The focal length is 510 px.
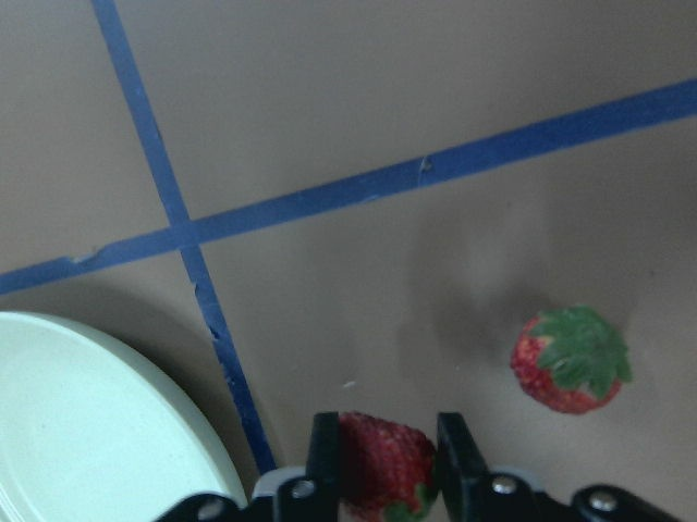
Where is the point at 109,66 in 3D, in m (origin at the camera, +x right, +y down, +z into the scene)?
(-0.091, -0.074, 0.190)

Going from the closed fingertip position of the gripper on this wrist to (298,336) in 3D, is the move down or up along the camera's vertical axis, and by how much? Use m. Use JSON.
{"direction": "up", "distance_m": 0.029}

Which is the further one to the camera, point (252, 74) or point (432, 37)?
point (252, 74)

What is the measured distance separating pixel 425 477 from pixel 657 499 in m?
0.093

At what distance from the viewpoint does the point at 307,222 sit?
0.183 metres

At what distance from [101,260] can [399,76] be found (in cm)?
14.7

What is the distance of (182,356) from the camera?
21.7 centimetres

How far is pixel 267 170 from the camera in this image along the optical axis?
0.182 meters

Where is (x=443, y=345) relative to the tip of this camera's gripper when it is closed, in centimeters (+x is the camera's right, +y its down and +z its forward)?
(2.1, -2.8, 2.0)

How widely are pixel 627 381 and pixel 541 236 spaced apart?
0.056 metres

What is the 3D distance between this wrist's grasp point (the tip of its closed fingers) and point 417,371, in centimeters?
3.4

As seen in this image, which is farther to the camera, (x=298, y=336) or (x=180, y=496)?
(x=180, y=496)

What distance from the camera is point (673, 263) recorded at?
5.93 inches

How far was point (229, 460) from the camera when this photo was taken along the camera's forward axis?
0.202m

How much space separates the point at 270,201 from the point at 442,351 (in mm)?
83

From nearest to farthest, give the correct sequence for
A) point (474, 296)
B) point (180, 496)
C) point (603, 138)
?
1. point (603, 138)
2. point (474, 296)
3. point (180, 496)

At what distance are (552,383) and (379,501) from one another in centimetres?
5.8

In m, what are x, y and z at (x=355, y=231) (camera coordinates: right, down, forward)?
(0.002, -0.011, 0.178)

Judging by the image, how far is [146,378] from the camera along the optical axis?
0.194 m

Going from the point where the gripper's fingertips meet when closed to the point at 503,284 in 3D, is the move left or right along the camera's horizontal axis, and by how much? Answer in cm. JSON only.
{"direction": "right", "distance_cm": 3.9}

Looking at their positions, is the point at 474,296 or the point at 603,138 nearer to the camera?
the point at 603,138

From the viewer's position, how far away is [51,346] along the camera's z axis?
22.4cm

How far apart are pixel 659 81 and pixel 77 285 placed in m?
0.232

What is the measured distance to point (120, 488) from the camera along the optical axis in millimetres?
246

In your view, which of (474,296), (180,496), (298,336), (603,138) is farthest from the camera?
(180,496)

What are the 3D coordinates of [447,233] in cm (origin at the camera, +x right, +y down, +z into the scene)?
(3.2, -1.0, 16.9)

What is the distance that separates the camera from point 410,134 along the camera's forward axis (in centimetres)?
16.4
